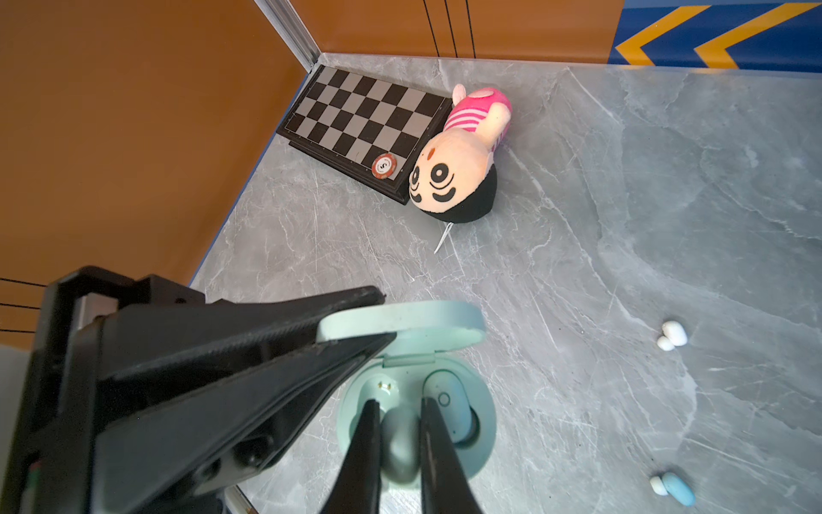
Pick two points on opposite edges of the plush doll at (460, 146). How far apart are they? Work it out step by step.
Physical size ≈ 16.2 cm
Edge pixels: (445, 221), (471, 92)
Size in pixels = √((471 - 445)² + (221 - 92)²) = 132 px
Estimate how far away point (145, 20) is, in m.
0.459
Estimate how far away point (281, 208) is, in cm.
54.4
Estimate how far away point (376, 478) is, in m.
0.066
